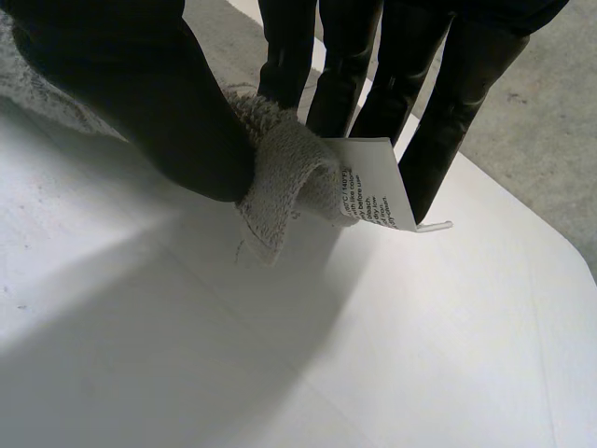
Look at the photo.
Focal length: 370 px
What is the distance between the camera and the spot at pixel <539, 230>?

It's roughly 52.0 centimetres from the lens.

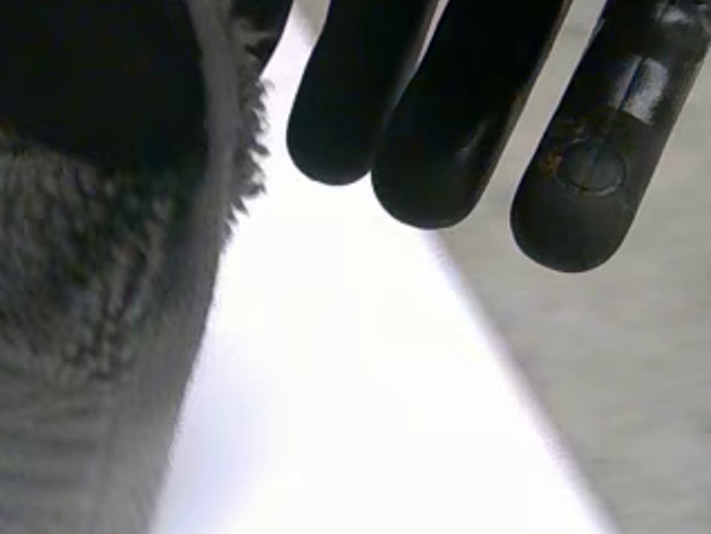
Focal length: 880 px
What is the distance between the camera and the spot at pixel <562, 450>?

It's roughly 65.9 centimetres from the lens.

